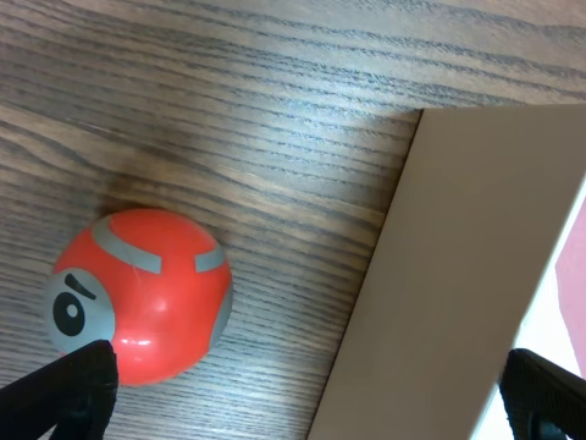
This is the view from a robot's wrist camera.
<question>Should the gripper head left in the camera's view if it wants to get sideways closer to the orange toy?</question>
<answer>Yes</answer>
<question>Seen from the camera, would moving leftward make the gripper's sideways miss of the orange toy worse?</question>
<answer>No</answer>
